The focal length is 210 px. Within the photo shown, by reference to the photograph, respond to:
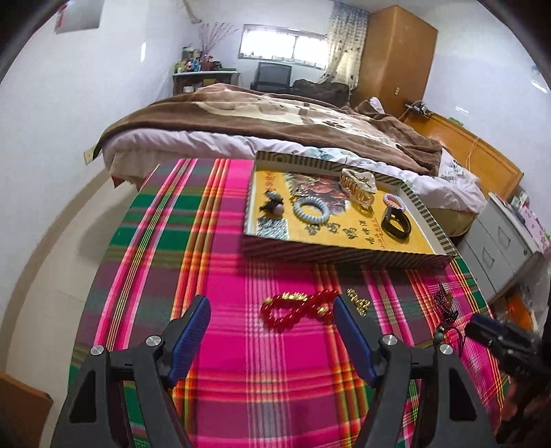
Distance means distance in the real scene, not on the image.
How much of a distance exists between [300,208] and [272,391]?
0.227 meters

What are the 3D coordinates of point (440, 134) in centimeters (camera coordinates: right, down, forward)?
(146.6, -92.6, 123.1)

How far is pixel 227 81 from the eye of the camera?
191.6cm

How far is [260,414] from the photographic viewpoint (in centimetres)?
12.1

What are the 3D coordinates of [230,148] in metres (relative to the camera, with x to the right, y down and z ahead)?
(-0.134, -0.289, 0.606)

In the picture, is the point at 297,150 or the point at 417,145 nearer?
the point at 297,150

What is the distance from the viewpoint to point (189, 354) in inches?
3.12

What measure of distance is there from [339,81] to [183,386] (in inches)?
119.22

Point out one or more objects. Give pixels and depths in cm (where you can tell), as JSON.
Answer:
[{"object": "bed", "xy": [241, 121], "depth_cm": 73.7}, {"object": "black band", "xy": [395, 222]}]

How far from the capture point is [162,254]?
215 millimetres

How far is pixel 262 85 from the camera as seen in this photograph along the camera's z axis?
211.2 centimetres

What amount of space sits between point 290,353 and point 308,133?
2.704ft

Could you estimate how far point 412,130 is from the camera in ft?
4.020

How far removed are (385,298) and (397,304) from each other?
19 millimetres

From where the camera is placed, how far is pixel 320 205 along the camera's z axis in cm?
30.7

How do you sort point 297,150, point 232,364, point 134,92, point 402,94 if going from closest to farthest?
point 232,364, point 297,150, point 134,92, point 402,94

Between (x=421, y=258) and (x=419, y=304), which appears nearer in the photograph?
(x=419, y=304)

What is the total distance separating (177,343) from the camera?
0.073 metres
